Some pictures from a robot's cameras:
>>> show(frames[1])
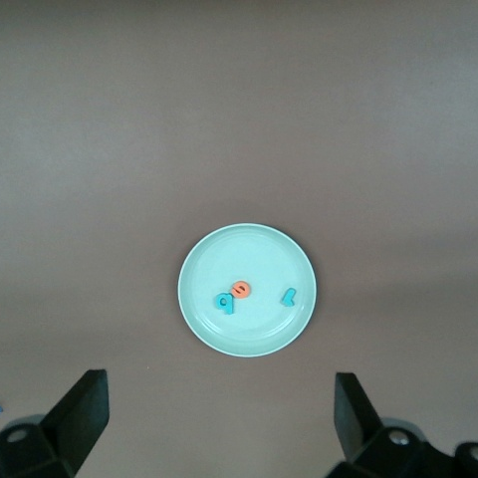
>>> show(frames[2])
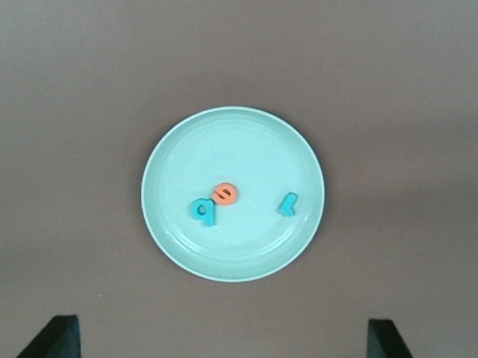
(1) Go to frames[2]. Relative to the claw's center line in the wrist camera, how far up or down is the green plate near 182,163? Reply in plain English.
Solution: Looks like 4 millimeters up.
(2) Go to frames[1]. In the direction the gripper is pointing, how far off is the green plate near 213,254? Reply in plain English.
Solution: 404 millimeters.
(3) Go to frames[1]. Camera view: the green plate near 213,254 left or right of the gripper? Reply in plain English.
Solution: Looks like left.
